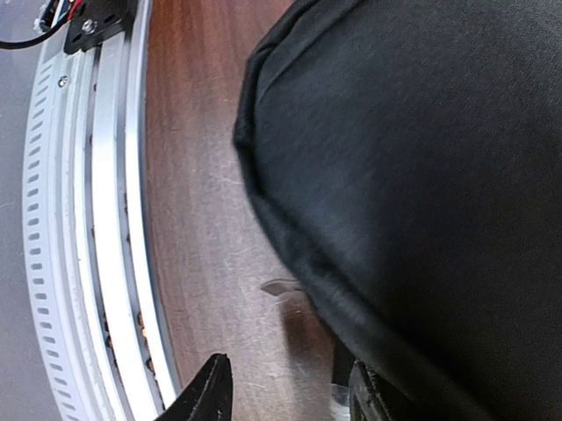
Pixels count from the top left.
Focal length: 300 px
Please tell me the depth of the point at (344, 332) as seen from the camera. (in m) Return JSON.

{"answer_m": 0.119}

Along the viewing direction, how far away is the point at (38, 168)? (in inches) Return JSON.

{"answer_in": 6.7}

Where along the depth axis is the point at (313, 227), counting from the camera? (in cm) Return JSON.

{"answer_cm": 13.3}

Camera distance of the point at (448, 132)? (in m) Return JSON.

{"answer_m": 0.114}

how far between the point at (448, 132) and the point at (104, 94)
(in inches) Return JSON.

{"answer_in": 8.0}

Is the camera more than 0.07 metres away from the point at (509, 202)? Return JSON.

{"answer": true}

